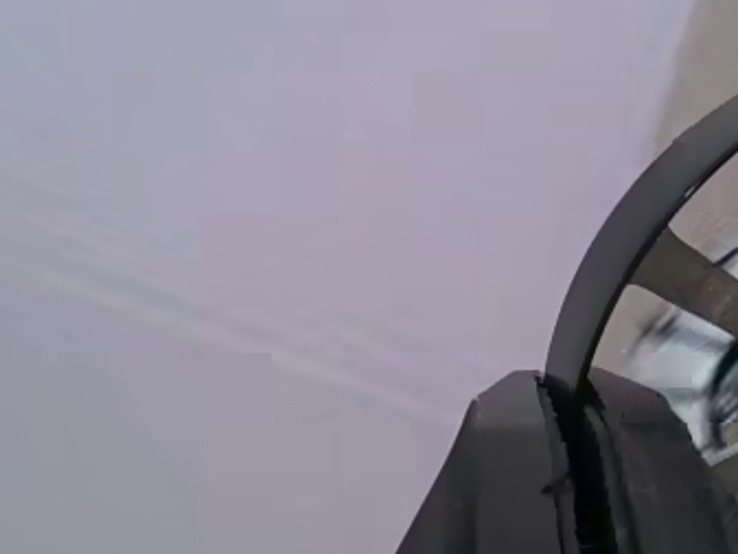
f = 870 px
Operator: Camera distance of point <349, 408>?
Robot: 63 cm
Operator: Camera distance of point <347, 204>?
Robot: 63 cm
Operator: Camera distance of point <471, 482>?
Robot: 7 cm
Operator: Camera distance of point <36, 149>?
Robot: 65 cm
Operator: Camera distance of point <336, 404>?
Robot: 63 cm
Operator: Camera distance of point <623, 51>?
Robot: 61 cm
